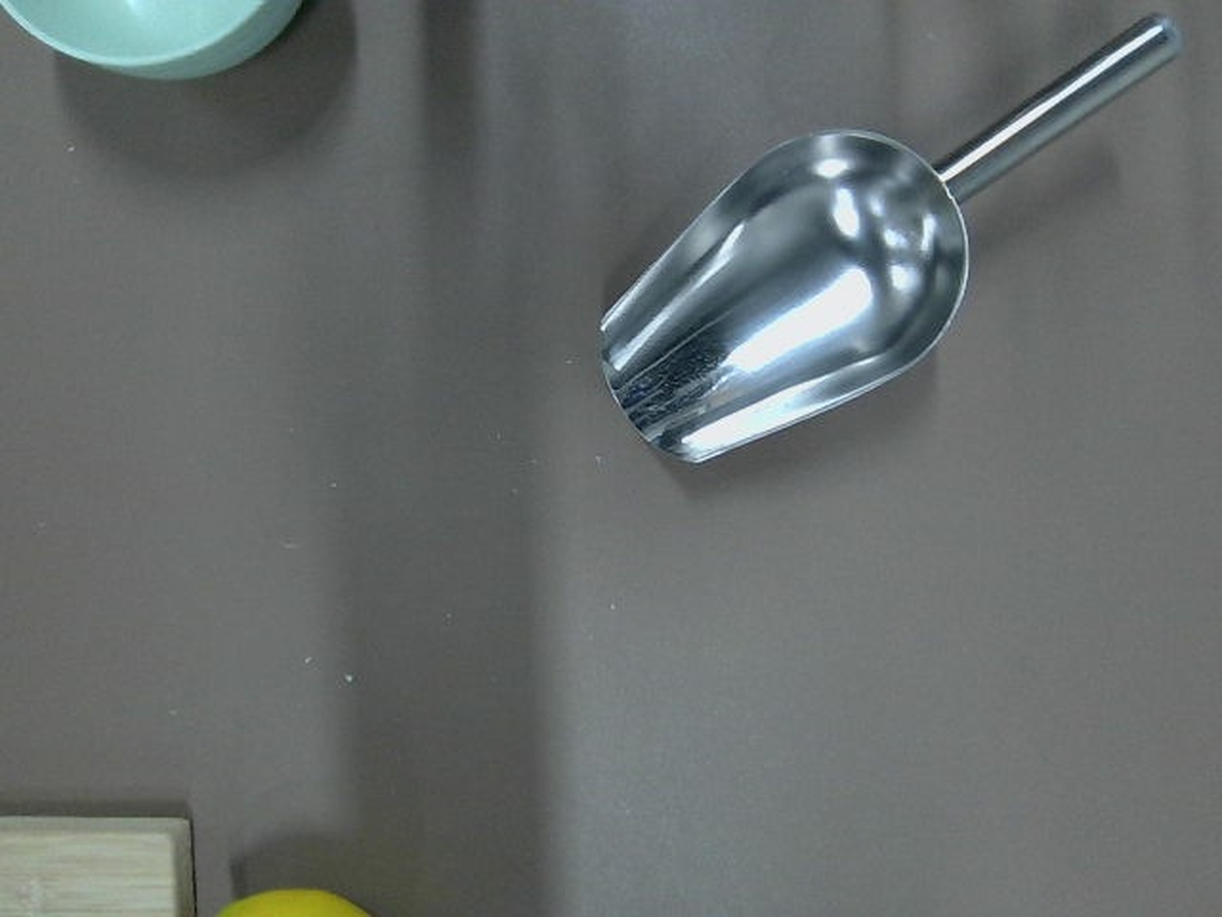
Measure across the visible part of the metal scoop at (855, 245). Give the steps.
Actual size ≈ 20.8 cm
Endpoints: (637, 425), (1069, 70)
Apparent size = sqrt((1069 - 637)^2 + (425 - 70)^2) = 559 px
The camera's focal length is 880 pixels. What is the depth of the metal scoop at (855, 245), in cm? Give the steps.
Distance from the camera = focal length * actual size / apparent size = 880 * 20.8 / 559 = 32.7 cm
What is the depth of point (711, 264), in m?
0.35
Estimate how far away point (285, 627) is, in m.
0.39
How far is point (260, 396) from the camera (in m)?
0.39
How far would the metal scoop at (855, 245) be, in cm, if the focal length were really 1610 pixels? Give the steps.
Distance from the camera = focal length * actual size / apparent size = 1610 * 20.8 / 559 = 59.9 cm
